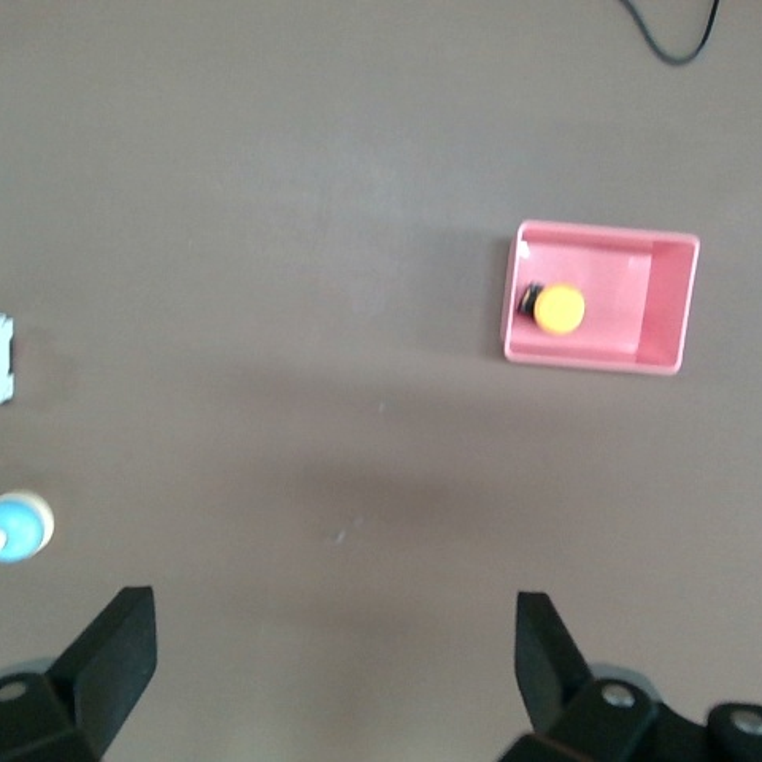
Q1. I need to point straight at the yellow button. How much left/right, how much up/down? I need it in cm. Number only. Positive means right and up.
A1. (15.2, 8.1)

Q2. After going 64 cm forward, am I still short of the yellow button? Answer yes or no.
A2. no

